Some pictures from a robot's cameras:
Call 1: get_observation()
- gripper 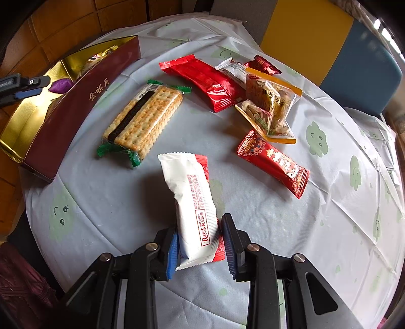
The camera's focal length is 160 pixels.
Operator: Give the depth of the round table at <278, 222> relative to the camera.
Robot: About 13.0 cm from the camera.
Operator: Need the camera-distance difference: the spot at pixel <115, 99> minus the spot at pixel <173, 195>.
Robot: The spot at pixel <115, 99> is farther by 4.4 cm.
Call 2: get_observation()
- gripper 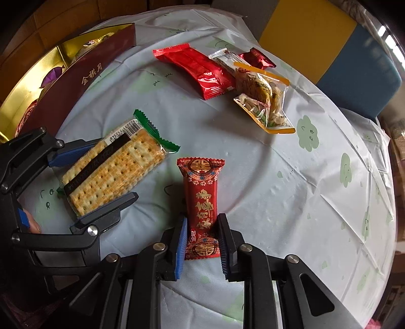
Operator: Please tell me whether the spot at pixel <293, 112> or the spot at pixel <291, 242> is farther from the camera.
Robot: Probably the spot at pixel <293, 112>.
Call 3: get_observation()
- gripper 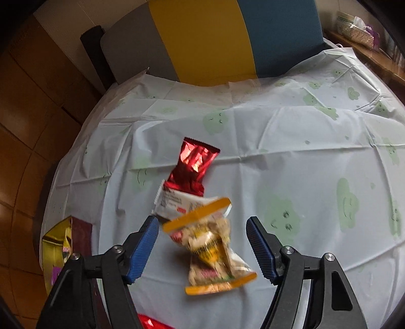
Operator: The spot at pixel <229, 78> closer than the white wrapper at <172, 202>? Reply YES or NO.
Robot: NO
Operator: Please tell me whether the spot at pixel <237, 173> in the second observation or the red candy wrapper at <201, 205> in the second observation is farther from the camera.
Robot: The farther one is the spot at pixel <237, 173> in the second observation.
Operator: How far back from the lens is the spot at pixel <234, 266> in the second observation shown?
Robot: 7.1 cm, roughly.
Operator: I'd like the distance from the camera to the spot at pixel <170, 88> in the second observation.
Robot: The spot at pixel <170, 88> in the second observation sits about 16.1 cm away.
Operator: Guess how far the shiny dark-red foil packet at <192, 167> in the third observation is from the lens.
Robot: Approximately 20.2 cm.
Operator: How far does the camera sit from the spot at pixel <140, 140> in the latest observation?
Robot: I'd say 28.4 cm.
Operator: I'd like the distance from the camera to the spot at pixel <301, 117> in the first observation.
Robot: It's roughly 18.3 cm from the lens.
